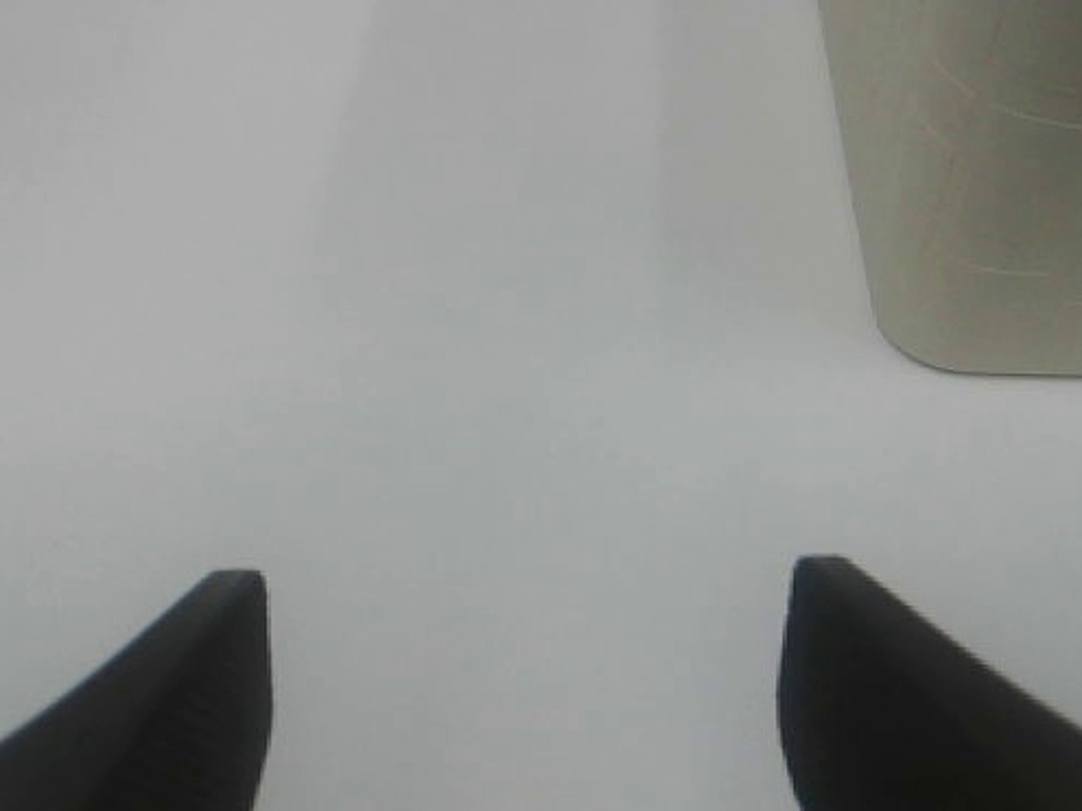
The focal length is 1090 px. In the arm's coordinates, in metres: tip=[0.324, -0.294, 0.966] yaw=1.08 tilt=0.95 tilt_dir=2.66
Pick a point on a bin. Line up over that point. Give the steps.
Bin: at (1019, 134)
Spot straight below the gripper: below the image
Offset right in the image ≈ 0.152 m
Offset up in the image ≈ 0.195 m
Image right, in the arm's axes = (cos(yaw), sin(yaw)) = (cos(1.08), sin(1.08)) = (0.471, 0.882)
Image up, in the arm's axes = (-sin(yaw), cos(yaw)) = (-0.882, 0.471)
Move = offset right * image right + offset up * image up = 0.152 * (0.471, 0.882) + 0.195 * (-0.882, 0.471) = (-0.100, 0.226) m
Target = tip + move = (0.324, -0.294) + (-0.100, 0.226) = (0.224, -0.068) m
Length of the move = sqrt((-0.100)^2 + 0.226^2) = 0.247 m
Lined up to begin with (within 0.02 m)? 0.247 >= 0.02, so no
